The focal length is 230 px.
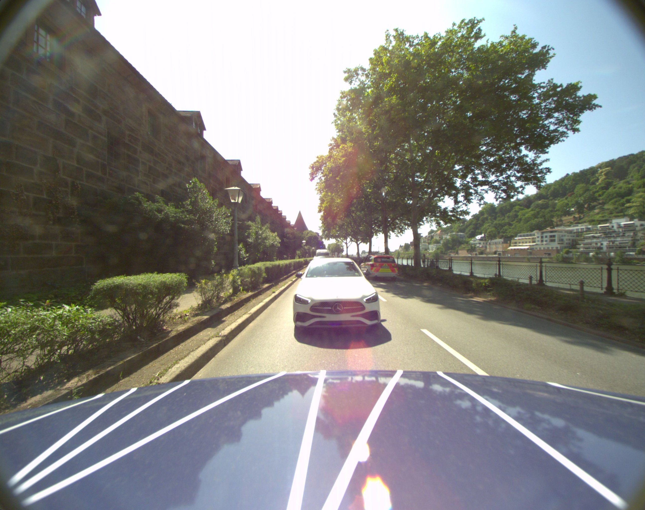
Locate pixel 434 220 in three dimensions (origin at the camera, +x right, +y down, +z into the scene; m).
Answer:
(15.46, -5.17, 31.77)

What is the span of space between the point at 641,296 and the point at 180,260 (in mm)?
16352

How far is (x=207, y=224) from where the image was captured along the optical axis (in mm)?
10758

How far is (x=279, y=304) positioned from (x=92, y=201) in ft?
23.2

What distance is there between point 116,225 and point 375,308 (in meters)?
8.74

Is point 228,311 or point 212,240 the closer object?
point 228,311

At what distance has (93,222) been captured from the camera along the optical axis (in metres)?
7.15

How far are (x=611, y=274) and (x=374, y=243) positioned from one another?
37.3m

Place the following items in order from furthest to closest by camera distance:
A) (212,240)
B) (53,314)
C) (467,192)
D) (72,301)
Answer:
(467,192) > (212,240) > (72,301) > (53,314)

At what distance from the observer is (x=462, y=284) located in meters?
9.91

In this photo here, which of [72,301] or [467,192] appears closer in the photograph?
[72,301]

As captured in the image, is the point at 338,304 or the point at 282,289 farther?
the point at 282,289

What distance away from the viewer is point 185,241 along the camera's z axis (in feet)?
34.1

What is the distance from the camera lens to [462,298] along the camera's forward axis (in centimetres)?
898

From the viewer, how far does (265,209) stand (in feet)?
103

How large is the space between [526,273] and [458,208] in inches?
648

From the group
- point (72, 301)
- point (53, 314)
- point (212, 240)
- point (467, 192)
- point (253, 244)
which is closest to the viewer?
point (53, 314)

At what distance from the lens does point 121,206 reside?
762 cm

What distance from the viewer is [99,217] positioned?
7827 millimetres

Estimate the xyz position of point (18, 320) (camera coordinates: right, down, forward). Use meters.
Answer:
(-6.39, 1.31, 4.74)

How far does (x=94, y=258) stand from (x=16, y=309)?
3058 millimetres

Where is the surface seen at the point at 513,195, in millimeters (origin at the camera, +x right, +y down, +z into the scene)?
(14927, -4856, 17820)

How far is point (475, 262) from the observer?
1521 cm
